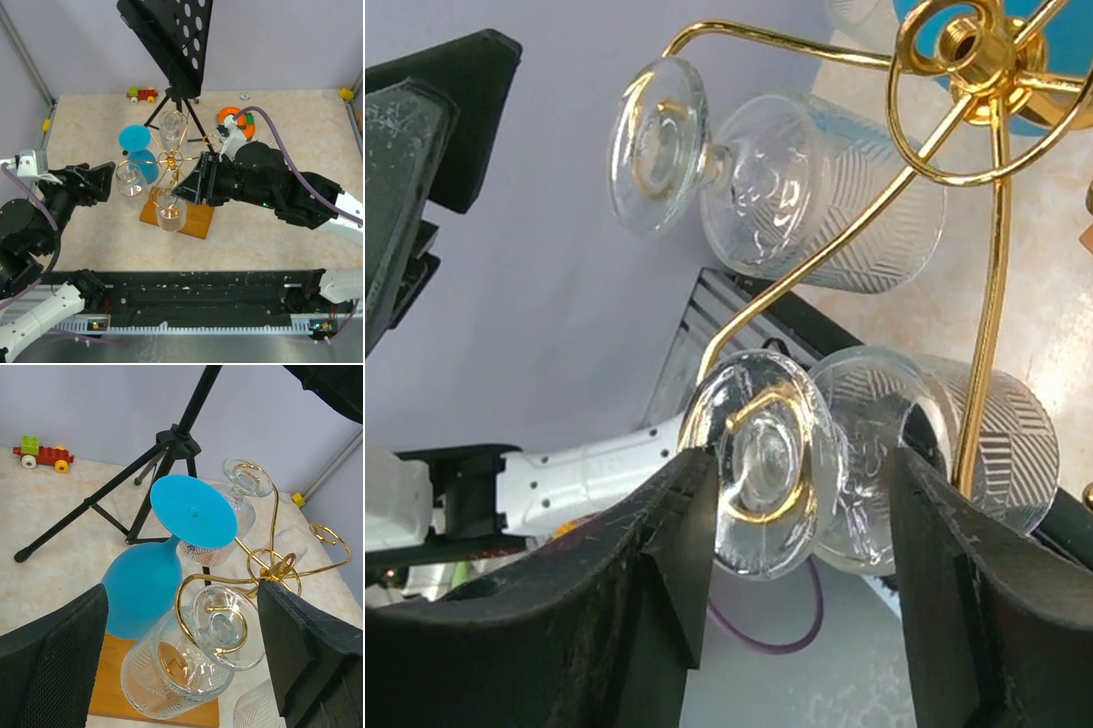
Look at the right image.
Question: At what distance from the camera does the point at x=941, y=262 appear?
Answer: 525 mm

Question: What is the distance between the camera and the point at x=679, y=164?
Answer: 198 mm

Question: Who's farther from the camera here, the point at x=593, y=324 or the point at x=1041, y=396?
Answer: the point at x=593, y=324

Question: Give me the range from the camera to the point at x=743, y=513.
Answer: 165 mm

